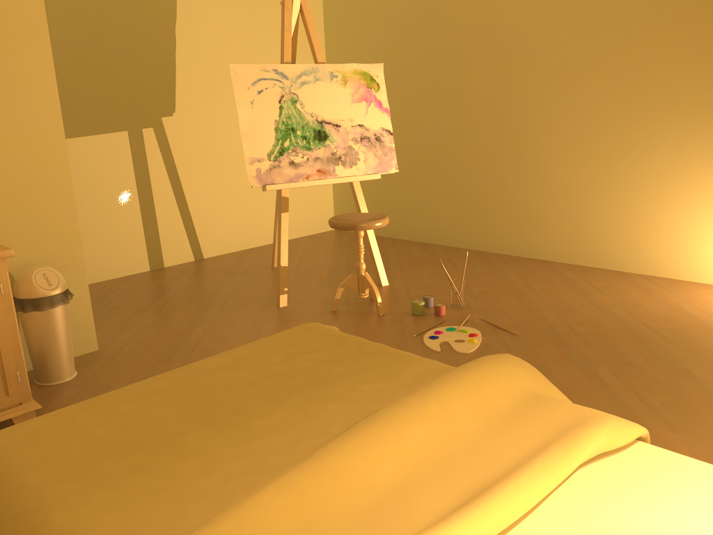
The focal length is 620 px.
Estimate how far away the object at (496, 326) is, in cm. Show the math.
Opposite edges: (480, 318), (517, 335)
Actual span ≈ 21.5 cm
Span in the image = √((517 - 480)² + (335 - 318)²) = 41 px
Distance = focal length · actual span / span in the image = 620 · 21.5 / 41 = 325.1 cm
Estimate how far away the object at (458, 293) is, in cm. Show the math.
Opposite edges: (452, 282), (454, 307)
Actual span ≈ 14.6 cm
Span in the image = √((454 - 452)² + (307 - 282)²) = 25 px
Distance = focal length · actual span / span in the image = 620 · 14.6 / 25 = 362.1 cm
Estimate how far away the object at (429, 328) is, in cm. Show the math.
Opposite edges: (413, 337), (445, 320)
Actual span ≈ 19.1 cm
Span in the image = √((445 - 413)² + (337 - 320)²) = 36 px
Distance = focal length · actual span / span in the image = 620 · 19.1 / 36 = 328.9 cm
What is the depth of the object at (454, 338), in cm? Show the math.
Opposite edges: (423, 337), (480, 340)
Actual span ≈ 29.2 cm
Span in the image = √((480 - 423)² + (340 - 337)²) = 57 px
Distance = focal length · actual span / span in the image = 620 · 29.2 / 57 = 317.6 cm
